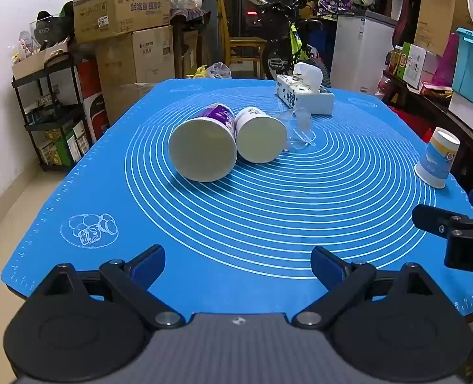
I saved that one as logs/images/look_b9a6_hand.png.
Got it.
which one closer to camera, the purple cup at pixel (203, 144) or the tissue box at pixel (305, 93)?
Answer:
the purple cup
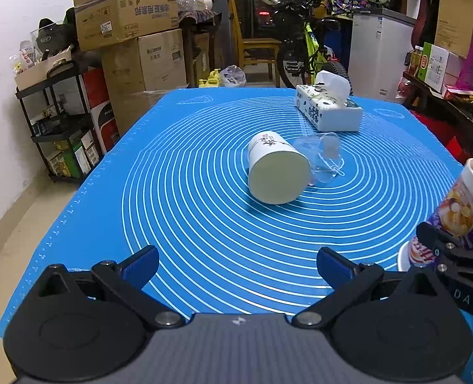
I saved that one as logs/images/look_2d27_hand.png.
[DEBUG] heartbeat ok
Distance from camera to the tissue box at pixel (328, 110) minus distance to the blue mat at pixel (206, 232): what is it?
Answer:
12.8 cm
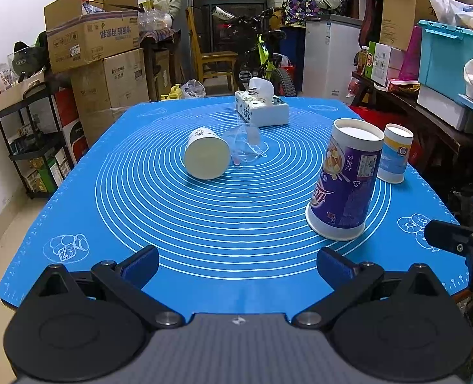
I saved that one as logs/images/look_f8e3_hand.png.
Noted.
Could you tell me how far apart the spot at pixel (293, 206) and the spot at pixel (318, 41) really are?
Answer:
169.4 cm
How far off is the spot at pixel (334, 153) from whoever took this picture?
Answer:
22.1 cm
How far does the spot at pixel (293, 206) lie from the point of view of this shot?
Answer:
30.9 cm
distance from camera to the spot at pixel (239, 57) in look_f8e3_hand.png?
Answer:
170.5 cm
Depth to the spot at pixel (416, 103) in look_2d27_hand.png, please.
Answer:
101.3 cm
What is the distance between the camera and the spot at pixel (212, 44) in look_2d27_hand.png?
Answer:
163.1 cm
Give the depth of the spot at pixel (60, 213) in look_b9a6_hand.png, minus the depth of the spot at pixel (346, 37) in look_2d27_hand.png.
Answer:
-137.3 cm
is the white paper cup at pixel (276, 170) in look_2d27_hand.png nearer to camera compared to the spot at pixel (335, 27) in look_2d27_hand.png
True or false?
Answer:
true
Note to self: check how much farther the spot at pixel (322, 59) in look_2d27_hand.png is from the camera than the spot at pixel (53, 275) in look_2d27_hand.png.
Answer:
95.0 cm
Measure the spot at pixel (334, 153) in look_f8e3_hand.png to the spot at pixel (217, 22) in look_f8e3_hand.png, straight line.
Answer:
317.7 cm
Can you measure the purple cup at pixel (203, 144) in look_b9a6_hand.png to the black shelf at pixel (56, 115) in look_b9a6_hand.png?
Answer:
98.6 cm
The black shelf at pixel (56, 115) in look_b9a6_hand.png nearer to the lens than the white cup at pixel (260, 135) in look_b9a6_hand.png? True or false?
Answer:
false
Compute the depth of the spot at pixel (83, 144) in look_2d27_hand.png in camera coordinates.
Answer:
95.9 cm
